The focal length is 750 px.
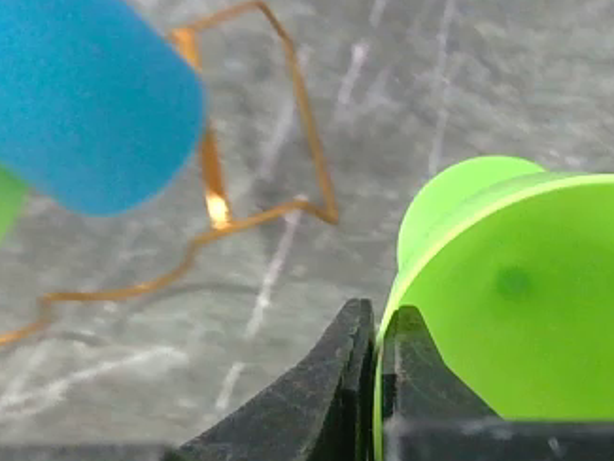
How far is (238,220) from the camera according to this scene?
0.496 m

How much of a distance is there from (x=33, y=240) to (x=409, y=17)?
11.87 inches

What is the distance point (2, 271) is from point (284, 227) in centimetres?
20.5

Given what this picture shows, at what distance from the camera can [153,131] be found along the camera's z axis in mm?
289

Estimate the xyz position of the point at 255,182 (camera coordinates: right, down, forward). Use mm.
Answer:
(-32, -32, 500)

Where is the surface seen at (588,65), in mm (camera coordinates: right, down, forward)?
(177, -105, 450)

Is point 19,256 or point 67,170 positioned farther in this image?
point 19,256

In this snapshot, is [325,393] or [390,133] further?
[390,133]

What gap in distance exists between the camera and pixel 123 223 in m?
0.523

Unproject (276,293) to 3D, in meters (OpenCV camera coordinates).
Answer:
(-0.018, 0.039, 0.470)

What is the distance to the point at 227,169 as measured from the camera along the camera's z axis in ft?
1.675

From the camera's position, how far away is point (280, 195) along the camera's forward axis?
49.2cm

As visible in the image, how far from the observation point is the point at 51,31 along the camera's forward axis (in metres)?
0.254

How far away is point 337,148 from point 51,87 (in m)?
0.252

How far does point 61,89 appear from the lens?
261 millimetres

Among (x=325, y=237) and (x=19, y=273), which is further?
(x=19, y=273)

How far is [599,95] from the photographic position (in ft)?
1.446

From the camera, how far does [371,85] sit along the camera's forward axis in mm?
496

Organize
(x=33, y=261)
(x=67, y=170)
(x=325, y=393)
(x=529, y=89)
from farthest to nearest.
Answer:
1. (x=33, y=261)
2. (x=529, y=89)
3. (x=67, y=170)
4. (x=325, y=393)

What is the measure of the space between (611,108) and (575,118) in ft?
0.074

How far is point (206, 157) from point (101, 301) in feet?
0.416

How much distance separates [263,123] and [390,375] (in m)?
0.424

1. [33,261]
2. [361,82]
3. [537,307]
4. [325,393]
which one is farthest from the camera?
[33,261]
